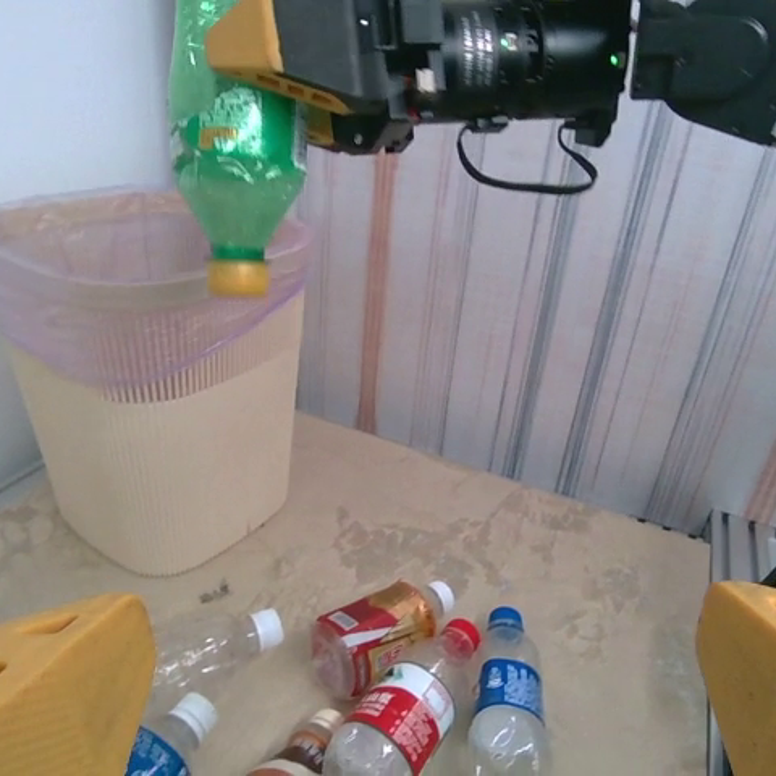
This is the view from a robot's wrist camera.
If the aim is to nudge the green bottle @ (238, 136) so it ends up nearer the blue-capped bottle @ (508, 742), should the gripper contact the green bottle @ (238, 136) on its right or left side from the camera's perspective?

left

If the blue-capped bottle @ (508, 742) and the green bottle @ (238, 136) were accidentally swapped, on which side of the blue-capped bottle @ (508, 742) would the green bottle @ (238, 136) then be, left or right?

right

Is `depth(the green bottle @ (238, 136)) - depth(the blue-capped bottle @ (508, 742))` negative or positive?

negative

Suppose one were moved onto the camera's line of sight to the other, both keeping their distances. Which of the green bottle @ (238, 136) or the blue-capped bottle @ (508, 742) would do the blocking?

the green bottle

